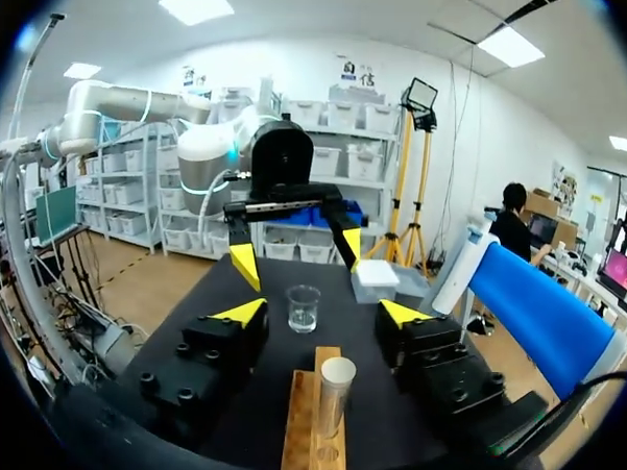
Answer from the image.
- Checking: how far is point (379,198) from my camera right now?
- 2.29 m
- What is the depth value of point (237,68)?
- 1.91 m
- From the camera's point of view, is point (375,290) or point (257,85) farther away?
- point (257,85)
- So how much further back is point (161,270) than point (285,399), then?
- 1.59 m
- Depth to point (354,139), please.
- 1.99 m
